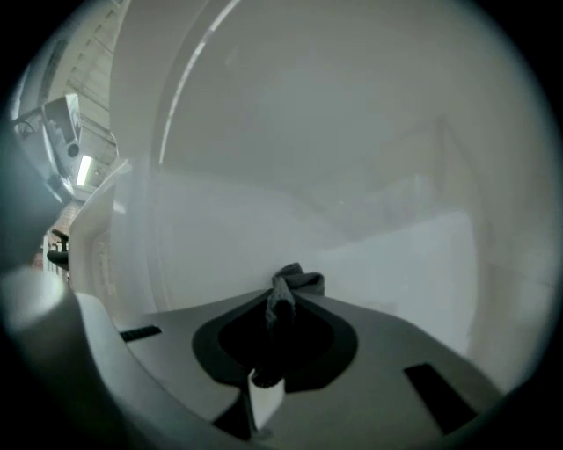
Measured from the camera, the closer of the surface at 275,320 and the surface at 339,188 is the surface at 275,320.
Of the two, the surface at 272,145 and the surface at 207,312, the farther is the surface at 272,145.
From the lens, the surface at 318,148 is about 5 inches away.
